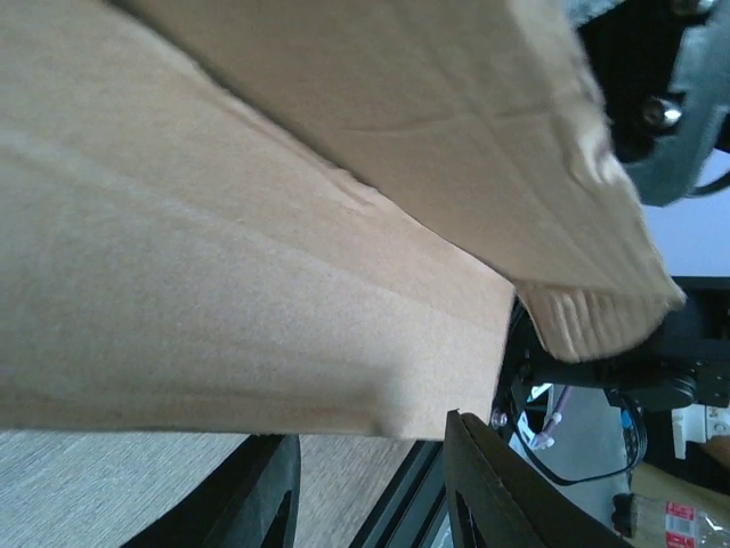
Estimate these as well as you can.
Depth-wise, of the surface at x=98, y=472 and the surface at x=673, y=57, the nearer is the surface at x=673, y=57.
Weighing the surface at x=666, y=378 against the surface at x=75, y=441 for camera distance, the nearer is the surface at x=75, y=441.
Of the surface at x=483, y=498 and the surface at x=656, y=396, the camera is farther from the surface at x=656, y=396.
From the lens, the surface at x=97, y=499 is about 135 mm away.
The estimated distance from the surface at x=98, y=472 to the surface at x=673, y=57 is 184 mm.
